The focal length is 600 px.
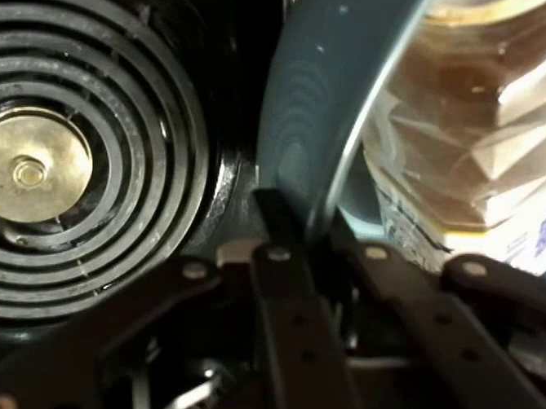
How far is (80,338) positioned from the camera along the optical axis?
99 mm

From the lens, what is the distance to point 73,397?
87 mm

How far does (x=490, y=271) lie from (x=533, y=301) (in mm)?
11

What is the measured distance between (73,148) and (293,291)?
21.4cm

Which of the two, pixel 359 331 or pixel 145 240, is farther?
pixel 145 240

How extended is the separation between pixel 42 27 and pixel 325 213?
0.193 m

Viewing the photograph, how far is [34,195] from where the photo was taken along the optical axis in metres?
0.298

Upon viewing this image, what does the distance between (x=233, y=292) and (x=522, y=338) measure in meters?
0.055

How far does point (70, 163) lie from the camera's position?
29.8 cm

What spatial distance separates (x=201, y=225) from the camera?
13.76 inches

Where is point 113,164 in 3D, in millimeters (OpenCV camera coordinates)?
(-85, -21, 307)

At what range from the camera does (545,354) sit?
0.389ft

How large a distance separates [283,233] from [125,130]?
7.11 inches

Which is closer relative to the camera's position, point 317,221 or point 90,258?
point 317,221

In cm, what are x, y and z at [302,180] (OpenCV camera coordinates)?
(0.7, -0.6, 15.1)

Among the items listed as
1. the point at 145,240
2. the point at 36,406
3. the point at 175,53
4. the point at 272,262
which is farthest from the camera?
the point at 145,240

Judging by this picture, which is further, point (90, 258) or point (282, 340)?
point (90, 258)

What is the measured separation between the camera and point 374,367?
103mm

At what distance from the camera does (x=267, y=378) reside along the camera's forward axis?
89mm

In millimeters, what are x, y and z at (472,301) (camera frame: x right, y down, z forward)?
(38, 19, 125)

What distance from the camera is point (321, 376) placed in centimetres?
8.8

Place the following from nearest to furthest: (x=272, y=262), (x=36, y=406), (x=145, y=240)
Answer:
(x=36, y=406), (x=272, y=262), (x=145, y=240)

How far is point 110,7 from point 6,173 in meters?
0.098
